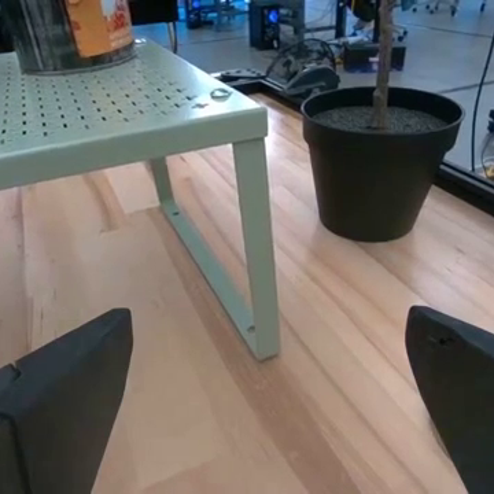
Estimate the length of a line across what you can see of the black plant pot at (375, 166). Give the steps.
True span: about 9.2 cm
Opposite edges: (312, 164), (439, 164)
Span in the image = 439 - 312 = 127 px
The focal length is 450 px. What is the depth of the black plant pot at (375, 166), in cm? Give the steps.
Depth = focal length * true span / span in the image = 450 * 9.2 / 127 = 32.6 cm
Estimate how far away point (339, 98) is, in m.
0.386
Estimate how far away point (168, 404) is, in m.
0.245
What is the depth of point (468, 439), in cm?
8.4
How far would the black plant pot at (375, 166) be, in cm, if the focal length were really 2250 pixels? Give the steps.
Depth = focal length * true span / span in the image = 2250 * 9.2 / 127 = 163.0 cm
